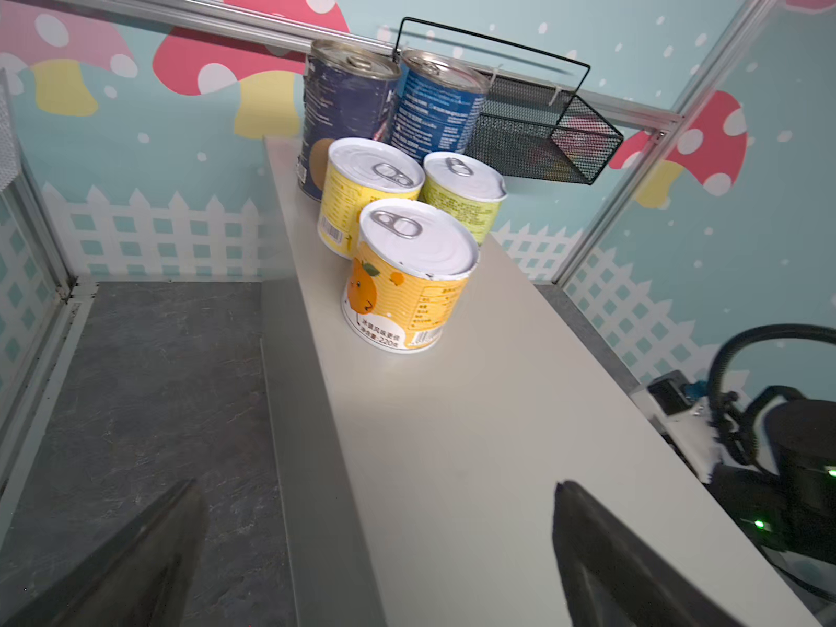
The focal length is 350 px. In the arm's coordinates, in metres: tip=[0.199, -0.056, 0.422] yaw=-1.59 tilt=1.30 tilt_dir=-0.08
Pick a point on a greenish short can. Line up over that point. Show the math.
Greenish short can: pixel (464, 186)
Where the gripper would land: (333, 573)
Offset right in the image ~ 0.078 m
Offset up in the image ~ 0.230 m
Image right, in the arm's axes = (cos(yaw), sin(yaw)) = (cos(-1.59), sin(-1.59)) = (-0.019, -1.000)
Image up, in the arm's axes = (-sin(yaw), cos(yaw)) = (1.000, -0.019)
Move = offset right * image right + offset up * image up = 0.078 * (-0.019, -1.000) + 0.230 * (1.000, -0.019) = (0.229, -0.082) m
Goal = tip + move = (0.199, -0.056) + (0.229, -0.082) = (0.428, -0.138) m
Length of the move = sqrt(0.229**2 + (-0.082)**2) = 0.243 m
Lined up to begin with (within 0.02 m)? 0.243 >= 0.02, so no
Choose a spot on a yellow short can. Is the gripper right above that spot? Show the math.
Yellow short can: pixel (418, 251)
Where the gripper would land: (333, 573)
Offset right in the image ~ 0.029 m
Offset up in the image ~ 0.131 m
Image right, in the arm's axes = (cos(yaw), sin(yaw)) = (cos(-1.59), sin(-1.59)) = (-0.019, -1.000)
Image up, in the arm's axes = (-sin(yaw), cos(yaw)) = (1.000, -0.019)
Move = offset right * image right + offset up * image up = 0.029 * (-0.019, -1.000) + 0.131 * (1.000, -0.019) = (0.130, -0.031) m
Goal = tip + move = (0.199, -0.056) + (0.130, -0.031) = (0.329, -0.087) m
Length of the move = sqrt(0.130**2 + (-0.031)**2) = 0.134 m
Lined up (within 0.02 m)? 0.134 >= 0.02, so no
